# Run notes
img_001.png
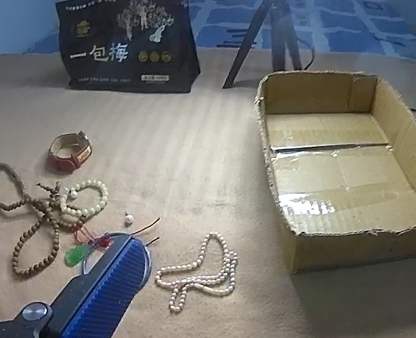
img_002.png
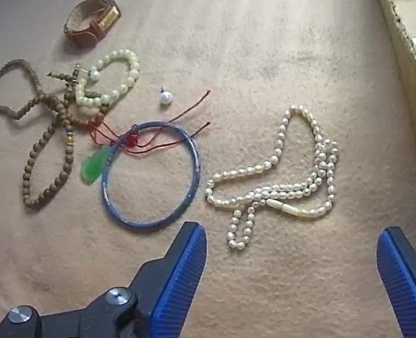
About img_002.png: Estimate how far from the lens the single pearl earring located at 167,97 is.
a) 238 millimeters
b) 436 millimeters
a) 238 millimeters
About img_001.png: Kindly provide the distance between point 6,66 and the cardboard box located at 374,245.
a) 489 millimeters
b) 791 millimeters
b) 791 millimeters
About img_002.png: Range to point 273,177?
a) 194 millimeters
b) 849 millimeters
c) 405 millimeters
a) 194 millimeters
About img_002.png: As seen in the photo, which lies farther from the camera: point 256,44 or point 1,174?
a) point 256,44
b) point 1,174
b) point 1,174
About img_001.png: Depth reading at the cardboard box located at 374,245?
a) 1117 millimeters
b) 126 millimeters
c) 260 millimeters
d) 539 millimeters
c) 260 millimeters
